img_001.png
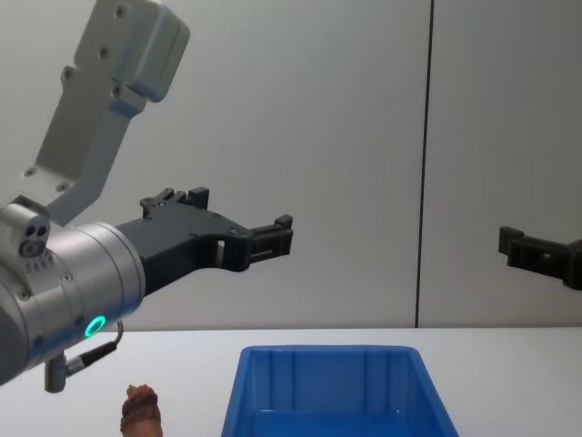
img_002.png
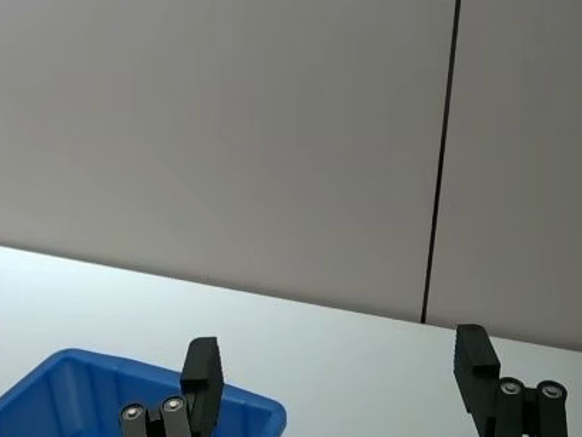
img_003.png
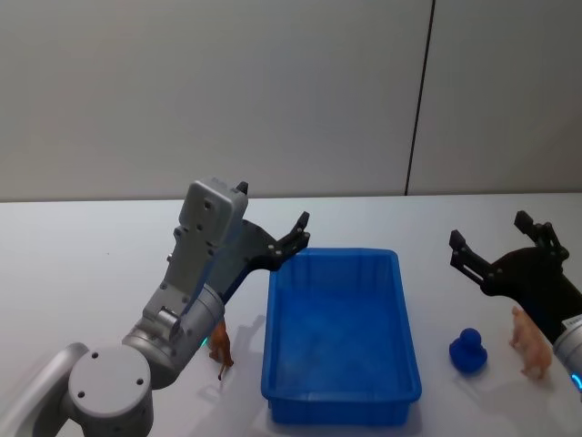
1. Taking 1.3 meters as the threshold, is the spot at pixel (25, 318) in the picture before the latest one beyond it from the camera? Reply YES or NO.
NO
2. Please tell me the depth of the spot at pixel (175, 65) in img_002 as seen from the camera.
The camera is 0.555 meters from the spot at pixel (175, 65) in img_002.
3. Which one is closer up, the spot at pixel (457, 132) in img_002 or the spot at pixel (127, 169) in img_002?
Should be the spot at pixel (457, 132) in img_002.
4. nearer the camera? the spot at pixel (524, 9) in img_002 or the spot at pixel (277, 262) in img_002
The spot at pixel (524, 9) in img_002 is nearer.
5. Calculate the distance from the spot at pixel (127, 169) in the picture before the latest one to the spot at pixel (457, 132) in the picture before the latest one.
roughly 0.352 meters
